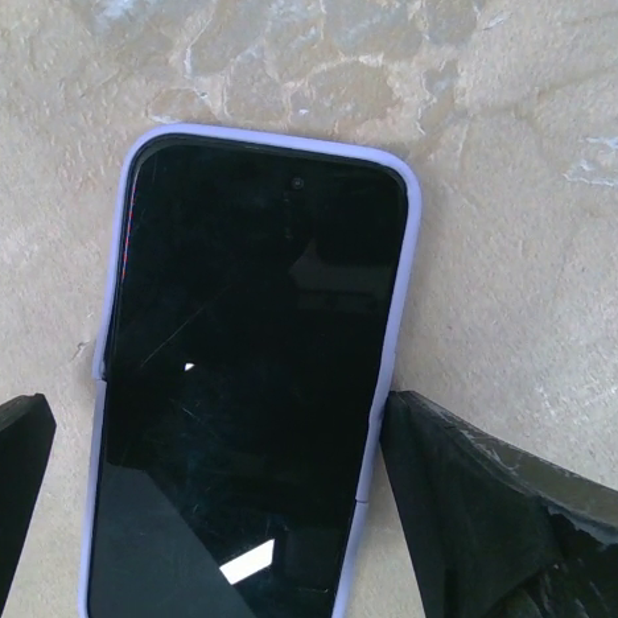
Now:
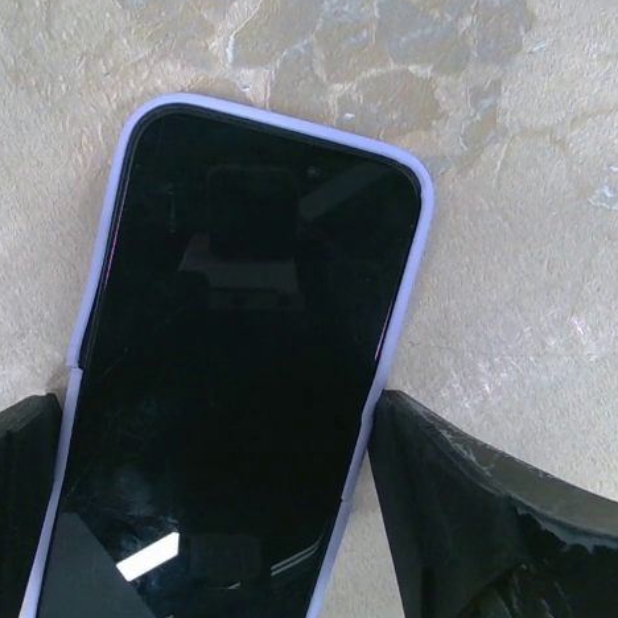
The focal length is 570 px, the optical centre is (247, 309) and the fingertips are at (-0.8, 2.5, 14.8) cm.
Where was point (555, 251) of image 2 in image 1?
[530, 232]
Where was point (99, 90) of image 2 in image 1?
[77, 110]
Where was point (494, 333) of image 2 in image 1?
[468, 319]
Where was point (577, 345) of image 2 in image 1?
[563, 330]
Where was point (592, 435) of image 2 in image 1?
[588, 426]
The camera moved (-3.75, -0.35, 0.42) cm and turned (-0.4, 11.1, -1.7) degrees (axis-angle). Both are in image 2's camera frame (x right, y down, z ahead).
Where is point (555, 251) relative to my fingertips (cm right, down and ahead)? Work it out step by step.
In image 1: (530, 232)
Lens distortion: small
Corrected for the turn = (530, 232) rotated by (0.4, -11.1, 1.7) degrees = (405, 240)
Shift in x = 405 - 555 = -150 px
Pixels from centre = 405 - 247 = 158 px
Depth = (focal length · move right - pixels from centre · move ahead) / shift = (570 · (-3.75) - 158 · 0.42) / (-150) = (-2137.5 - 66.36) / (-150) = -2203.86 / (-150) = 14.7 cm
Right of the camera = (x - centre x) · depth / focal length = (555 - 247) · 14.7 / 570 = 7.9 cm
Down from the camera = (y - centre y) · depth / focal length = (251 - 309) · 14.7 / 570 = -1.5 cm
Offset = (right, down, depth) - fingertips = (7.9, -1.5, 14.7) - (-0.8, 2.5, 14.8) = (8.7, -4.0, -0.1) cm
Would the fingertips close on that exact spot? no
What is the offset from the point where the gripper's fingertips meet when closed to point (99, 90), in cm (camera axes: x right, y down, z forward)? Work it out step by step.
In image 1: (77, 110)
Lens distortion: small
Corrected for the turn = (77, 110) rotated by (0.4, -11.1, 1.7) degrees = (-46, 82)
Shift in x = -46 - 99 = -145 px
Pixels from centre = -46 - 247 = -293 px
Depth = (focal length · move right - pixels from centre · move ahead) / shift = (570 · (-3.75) - (-293) · 0.42) / (-145) = (-2137.5 - (-123.06)) / (-145) = -2014.44 / (-145) = 13.9 cm
Right of the camera = (x - centre x) · depth / focal length = (99 - 247) · 13.9 / 570 = -3.6 cm
Down from the camera = (y - centre y) · depth / focal length = (90 - 309) · 13.9 / 570 = -5.3 cm
Offset = (right, down, depth) - fingertips = (-3.6, -5.3, 13.9) - (-0.8, 2.5, 14.8) = (-2.8, -7.8, -0.9) cm
Would the fingertips close on that exact spot? no
